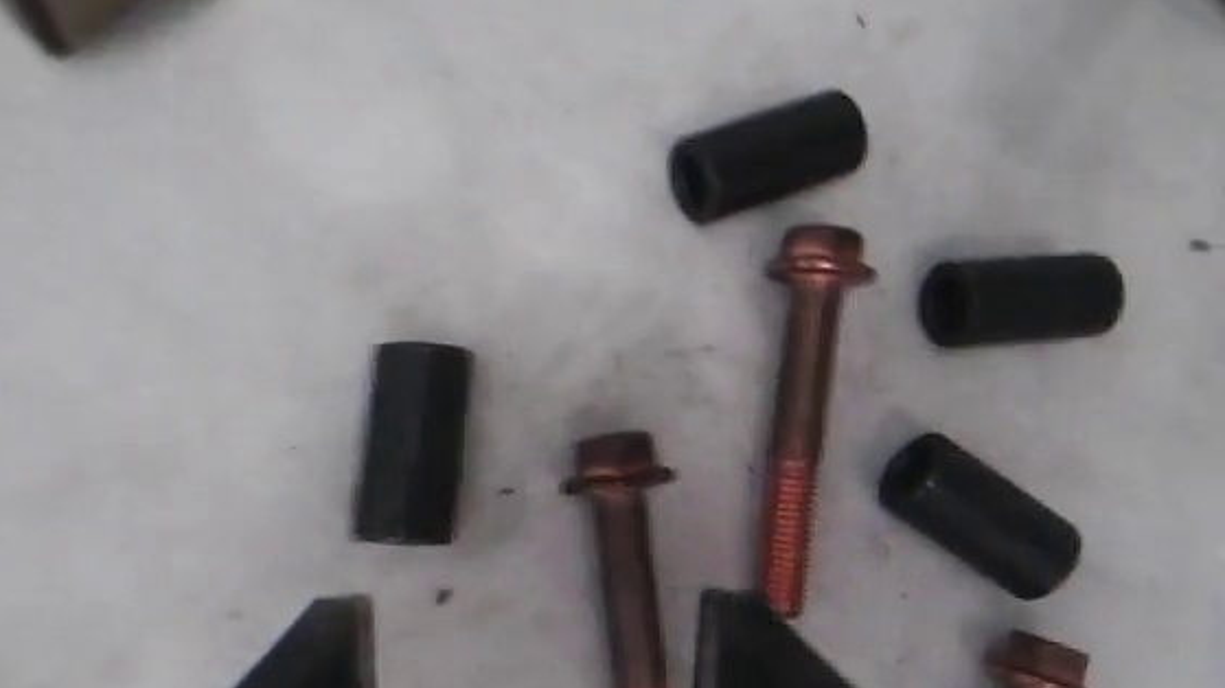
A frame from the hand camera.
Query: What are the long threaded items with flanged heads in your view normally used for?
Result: They are bolts, which are normally used to fasten parts together.
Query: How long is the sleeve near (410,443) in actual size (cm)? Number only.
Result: 3.5
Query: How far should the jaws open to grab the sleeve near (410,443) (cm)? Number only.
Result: 1.7
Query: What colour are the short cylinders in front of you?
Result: The short cylinders are black.
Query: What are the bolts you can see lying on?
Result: The bolts are lying on a pale, slightly speckled surface.
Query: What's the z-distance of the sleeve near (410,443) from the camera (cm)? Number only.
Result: 18.7
